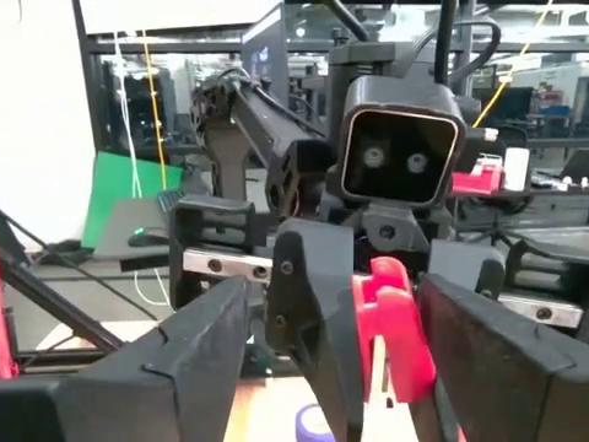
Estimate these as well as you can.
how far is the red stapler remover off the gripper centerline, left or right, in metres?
Should be 0.012 meters to the right.
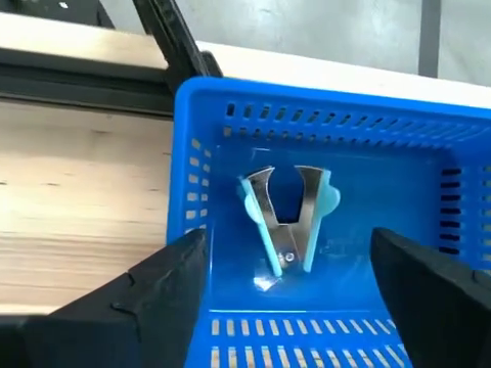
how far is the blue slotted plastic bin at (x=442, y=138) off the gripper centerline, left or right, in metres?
Should be 0.077 meters to the right.
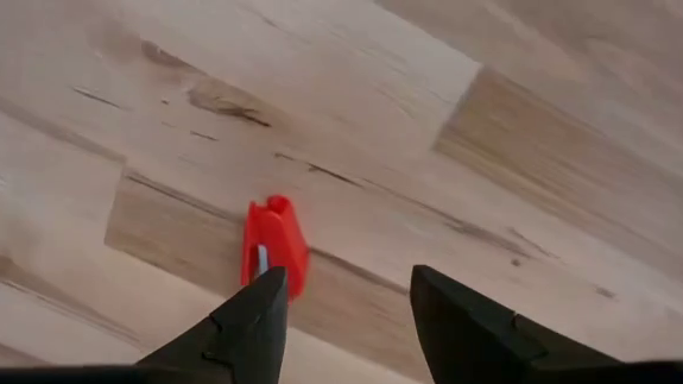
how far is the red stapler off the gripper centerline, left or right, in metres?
Should be 0.027 meters to the left.
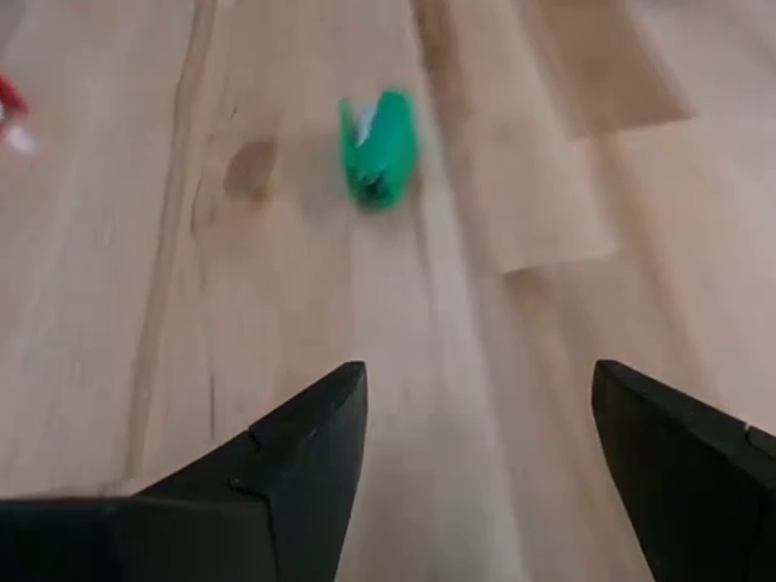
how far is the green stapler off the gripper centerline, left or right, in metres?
Should be 0.029 meters to the left.
